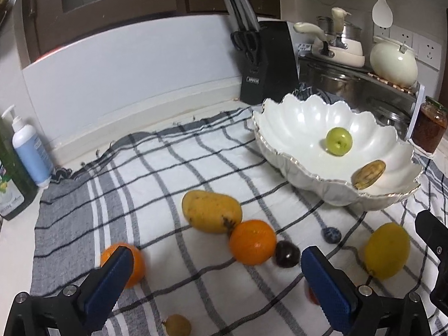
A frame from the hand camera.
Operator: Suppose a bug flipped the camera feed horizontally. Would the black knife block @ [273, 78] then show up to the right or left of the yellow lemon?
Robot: right
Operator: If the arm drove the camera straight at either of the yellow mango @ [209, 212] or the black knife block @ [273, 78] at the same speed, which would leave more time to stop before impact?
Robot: the black knife block
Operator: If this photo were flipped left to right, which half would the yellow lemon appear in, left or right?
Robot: left
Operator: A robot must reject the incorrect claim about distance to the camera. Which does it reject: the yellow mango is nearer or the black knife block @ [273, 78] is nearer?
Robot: the black knife block is nearer
